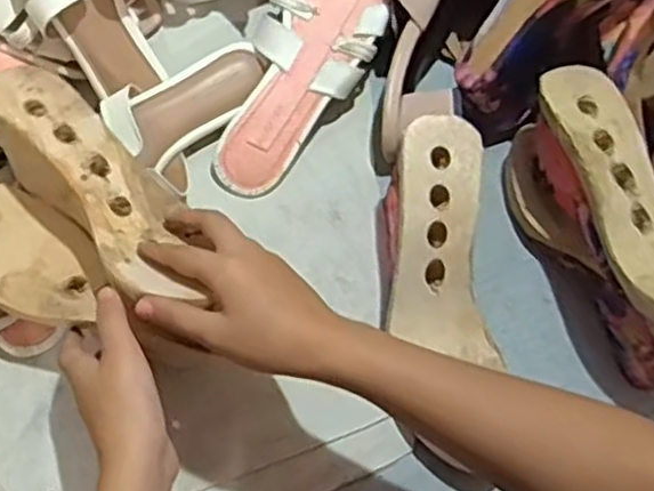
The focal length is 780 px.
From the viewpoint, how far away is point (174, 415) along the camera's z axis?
554 mm

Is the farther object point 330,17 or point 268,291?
point 330,17

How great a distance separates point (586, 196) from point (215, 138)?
28.5 cm

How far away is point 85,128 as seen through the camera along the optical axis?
52.7 cm

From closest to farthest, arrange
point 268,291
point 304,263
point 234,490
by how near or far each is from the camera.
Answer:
point 268,291, point 234,490, point 304,263

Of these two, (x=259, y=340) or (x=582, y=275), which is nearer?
(x=259, y=340)

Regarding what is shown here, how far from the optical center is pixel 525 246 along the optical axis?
2.140 ft

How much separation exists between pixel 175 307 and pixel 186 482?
0.158 m

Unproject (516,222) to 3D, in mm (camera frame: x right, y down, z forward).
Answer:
(153, -20, 658)

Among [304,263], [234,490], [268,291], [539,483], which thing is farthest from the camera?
[304,263]

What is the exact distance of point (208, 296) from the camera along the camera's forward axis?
0.461m

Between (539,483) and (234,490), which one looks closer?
(539,483)

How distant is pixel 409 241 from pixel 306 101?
0.150 metres

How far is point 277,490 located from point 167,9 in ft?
1.384

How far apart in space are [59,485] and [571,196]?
0.421m

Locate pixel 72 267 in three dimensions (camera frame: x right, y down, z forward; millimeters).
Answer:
(-181, 16, 540)

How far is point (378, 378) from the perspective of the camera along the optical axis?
430 millimetres

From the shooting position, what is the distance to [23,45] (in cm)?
59.6

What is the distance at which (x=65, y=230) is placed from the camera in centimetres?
54.8

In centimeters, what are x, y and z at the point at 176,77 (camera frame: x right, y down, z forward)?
(-12.4, -13.9, 62.6)

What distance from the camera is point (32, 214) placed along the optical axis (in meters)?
0.547

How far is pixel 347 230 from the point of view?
2.075 feet

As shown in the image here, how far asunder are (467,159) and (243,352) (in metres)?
0.241
